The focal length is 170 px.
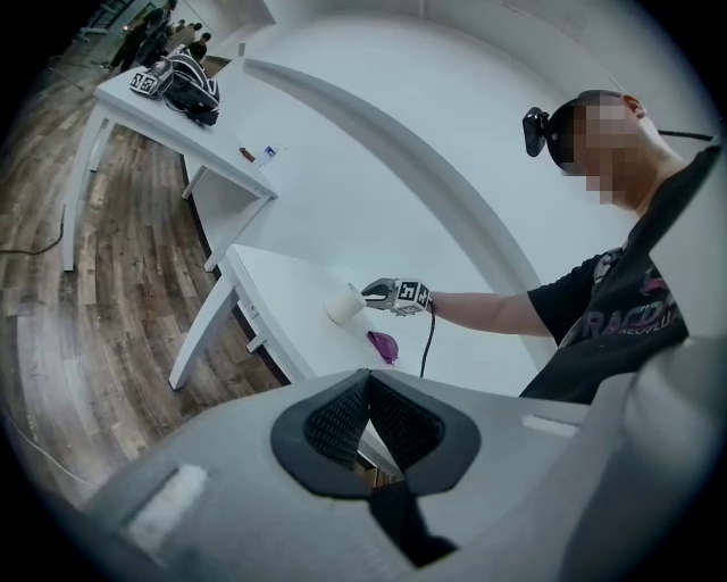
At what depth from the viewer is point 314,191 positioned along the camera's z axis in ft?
2.803

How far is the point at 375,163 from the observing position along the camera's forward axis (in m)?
0.801

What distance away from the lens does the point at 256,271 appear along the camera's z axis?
0.302 meters

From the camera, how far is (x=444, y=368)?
76.9 cm

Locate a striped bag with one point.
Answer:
[186, 84]

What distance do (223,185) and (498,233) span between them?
1.754 metres

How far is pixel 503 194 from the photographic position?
1.869 feet

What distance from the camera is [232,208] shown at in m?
0.926

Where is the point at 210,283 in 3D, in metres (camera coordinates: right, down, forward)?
(-1.046, -0.013, 0.932)

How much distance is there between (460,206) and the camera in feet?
2.432

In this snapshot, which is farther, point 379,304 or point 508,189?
point 508,189

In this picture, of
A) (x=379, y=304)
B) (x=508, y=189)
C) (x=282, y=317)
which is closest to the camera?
(x=282, y=317)

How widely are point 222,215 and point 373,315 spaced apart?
48.46 inches

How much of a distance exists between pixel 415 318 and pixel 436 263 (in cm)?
28.2

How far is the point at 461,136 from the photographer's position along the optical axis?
1.923 ft

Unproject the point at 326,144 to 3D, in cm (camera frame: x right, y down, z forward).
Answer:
(-23.0, -83.5, 83.8)

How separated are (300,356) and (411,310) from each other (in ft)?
0.984

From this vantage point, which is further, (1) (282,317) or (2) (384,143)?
(2) (384,143)
